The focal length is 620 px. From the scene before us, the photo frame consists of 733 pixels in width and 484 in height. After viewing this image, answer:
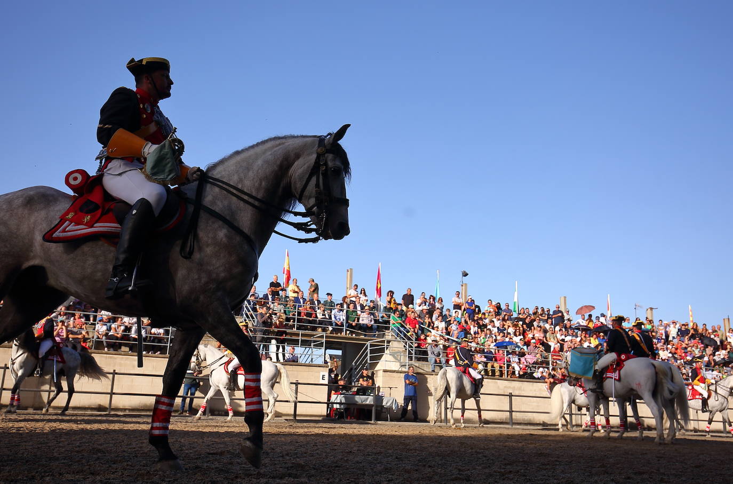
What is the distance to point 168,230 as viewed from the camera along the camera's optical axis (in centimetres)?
545

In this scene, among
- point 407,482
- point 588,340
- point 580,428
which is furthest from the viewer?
point 588,340

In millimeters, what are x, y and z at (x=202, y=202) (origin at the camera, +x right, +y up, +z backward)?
(-1505, 362, -5711)

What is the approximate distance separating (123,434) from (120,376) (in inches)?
428

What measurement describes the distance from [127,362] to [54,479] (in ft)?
54.0

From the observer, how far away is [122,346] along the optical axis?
20.7 meters

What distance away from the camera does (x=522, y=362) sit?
25.7 meters

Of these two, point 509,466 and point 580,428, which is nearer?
point 509,466

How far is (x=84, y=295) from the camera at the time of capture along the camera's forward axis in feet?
17.9

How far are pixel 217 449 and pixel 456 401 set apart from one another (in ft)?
60.1

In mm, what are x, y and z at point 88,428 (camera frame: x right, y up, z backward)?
(-4585, -3083, -10281)

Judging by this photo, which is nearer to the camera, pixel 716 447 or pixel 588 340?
pixel 716 447

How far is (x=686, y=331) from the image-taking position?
33.3m

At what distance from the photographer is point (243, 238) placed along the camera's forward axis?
558cm

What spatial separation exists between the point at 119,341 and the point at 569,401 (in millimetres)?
14212

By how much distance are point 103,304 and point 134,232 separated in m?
0.81

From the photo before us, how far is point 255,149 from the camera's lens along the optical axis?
6203 mm

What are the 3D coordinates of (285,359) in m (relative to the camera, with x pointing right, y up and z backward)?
(-2.97, -4.32, -22.91)

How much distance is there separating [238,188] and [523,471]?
3.97 m

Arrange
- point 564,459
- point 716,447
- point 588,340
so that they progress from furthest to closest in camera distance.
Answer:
point 588,340, point 716,447, point 564,459

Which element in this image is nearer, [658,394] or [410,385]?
[658,394]

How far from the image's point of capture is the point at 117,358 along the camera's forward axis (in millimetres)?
19609

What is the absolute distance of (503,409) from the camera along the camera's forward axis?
24.1 metres
